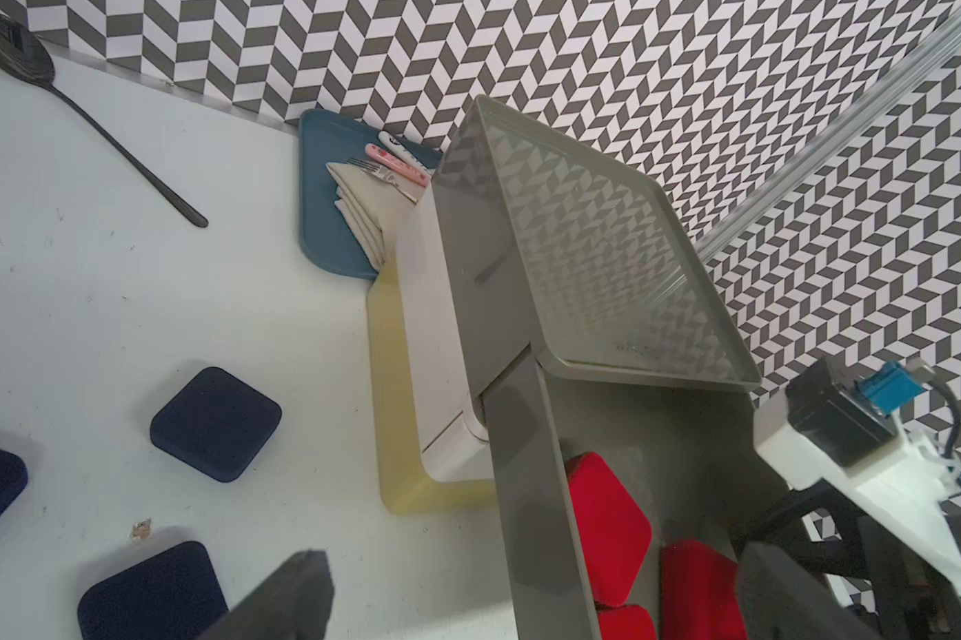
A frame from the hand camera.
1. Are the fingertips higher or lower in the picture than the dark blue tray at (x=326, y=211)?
lower
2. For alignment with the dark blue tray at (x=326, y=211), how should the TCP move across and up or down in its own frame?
left: 7.1 inches, then down: 1.9 inches
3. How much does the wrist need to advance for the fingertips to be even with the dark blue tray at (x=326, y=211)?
14.9 inches
